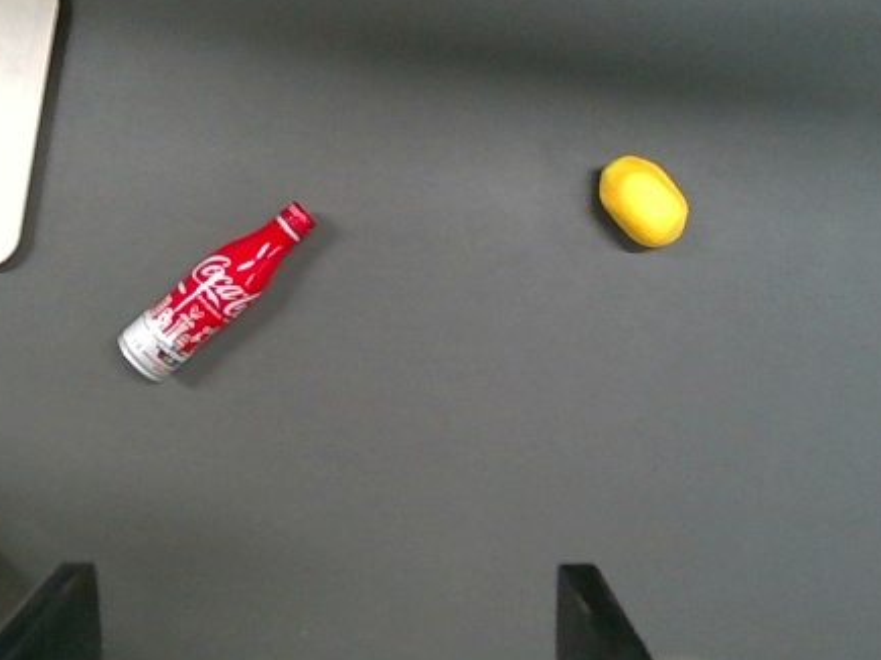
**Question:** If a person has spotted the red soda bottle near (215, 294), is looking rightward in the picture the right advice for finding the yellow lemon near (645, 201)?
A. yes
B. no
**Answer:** A. yes

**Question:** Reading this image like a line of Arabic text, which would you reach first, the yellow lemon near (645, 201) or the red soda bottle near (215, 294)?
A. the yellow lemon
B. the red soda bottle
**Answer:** A. the yellow lemon

